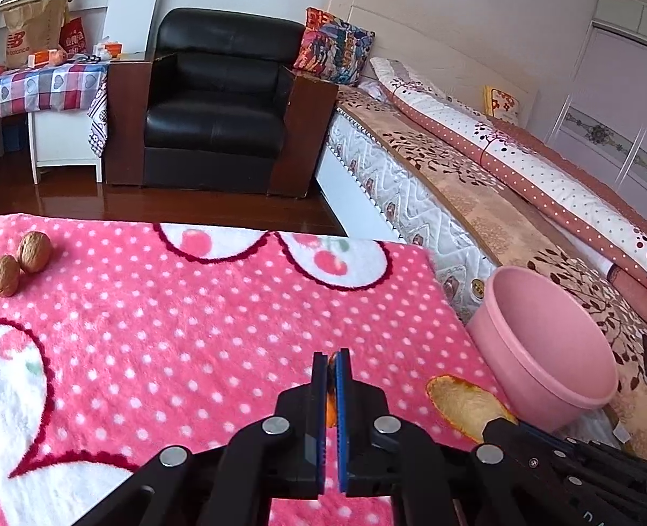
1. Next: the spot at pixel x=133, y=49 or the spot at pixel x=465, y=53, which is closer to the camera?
The spot at pixel x=133, y=49 is closest.
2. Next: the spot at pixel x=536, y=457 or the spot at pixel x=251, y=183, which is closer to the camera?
The spot at pixel x=536, y=457 is closest.
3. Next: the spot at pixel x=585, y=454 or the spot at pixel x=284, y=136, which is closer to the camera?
The spot at pixel x=585, y=454 is closest.
